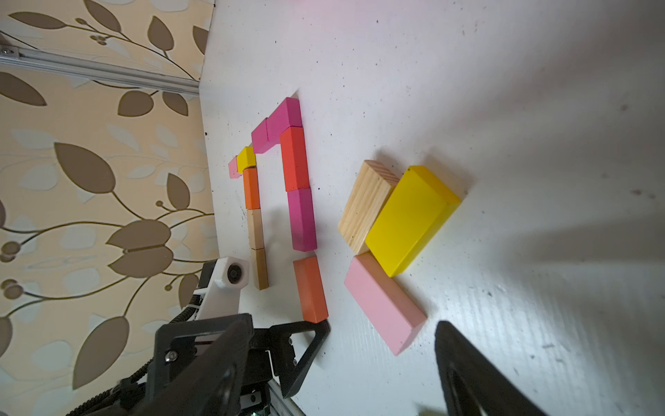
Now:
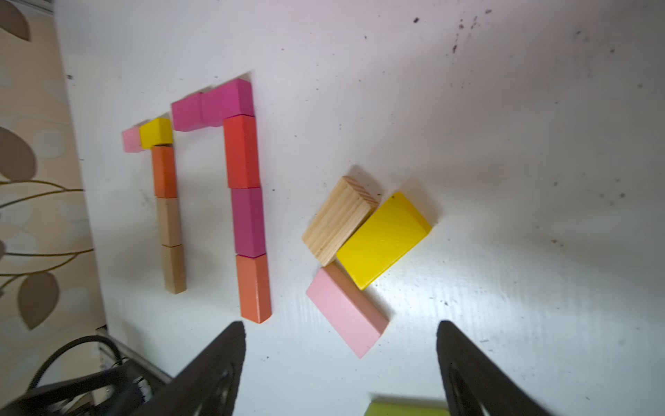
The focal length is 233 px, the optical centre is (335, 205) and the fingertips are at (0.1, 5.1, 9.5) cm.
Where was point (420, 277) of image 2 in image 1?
[455, 262]
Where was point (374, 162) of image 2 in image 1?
[396, 140]
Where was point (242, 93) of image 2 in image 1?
[290, 108]
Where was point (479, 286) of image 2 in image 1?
[528, 269]
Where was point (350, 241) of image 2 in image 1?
[376, 225]
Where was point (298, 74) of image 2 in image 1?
[329, 78]
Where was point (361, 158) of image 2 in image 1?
[384, 140]
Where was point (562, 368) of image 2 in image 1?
out of view
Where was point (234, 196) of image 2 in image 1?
[289, 198]
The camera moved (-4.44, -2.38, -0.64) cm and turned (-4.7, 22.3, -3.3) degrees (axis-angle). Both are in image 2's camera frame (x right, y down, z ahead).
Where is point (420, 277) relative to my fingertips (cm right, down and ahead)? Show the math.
In image 1: (455, 262)
Lens distortion: small
With the camera's turn undone = (455, 262) rotated by (4.7, -22.3, 3.3) degrees = (352, 241)
Parallax in x = 352 - 420 = -68 px
Pixels from centre = 352 - 335 = 17 px
Depth = (focal length * move right - pixels from centre * move ahead) / parallax = (233 * (-4.44) - 17 * (-0.64)) / (-68) = (-1034.52 - (-10.88)) / (-68) = -1023.64 / (-68) = 15.1 cm
Right of the camera: about 5.4 cm
Down from the camera: about 4.3 cm
Offset = (right, down, depth) - fingertips = (5.4, 4.3, 15.1) - (0.1, 5.1, 9.5) = (5.3, -0.8, 5.6) cm
Is that point where the fingertips would close? no
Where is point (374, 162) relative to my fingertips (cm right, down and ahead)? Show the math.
In image 1: (396, 140)
Lens distortion: small
With the camera's turn undone = (396, 140) rotated by (4.7, -22.3, 3.3) degrees = (308, 122)
Parallax in x = 308 - 374 = -66 px
Pixels from centre = 308 - 335 = -27 px
Depth = (focal length * move right - pixels from centre * move ahead) / parallax = (233 * (-4.44) - (-27) * (-0.64)) / (-66) = (-1034.52 - 17.28) / (-66) = -1051.8 / (-66) = 15.9 cm
Right of the camera: about 2.6 cm
Down from the camera: about -2.7 cm
Offset = (right, down, depth) - fingertips = (2.6, -2.7, 15.9) - (0.1, 5.1, 9.5) = (2.5, -7.8, 6.4) cm
Is that point where the fingertips would close? no
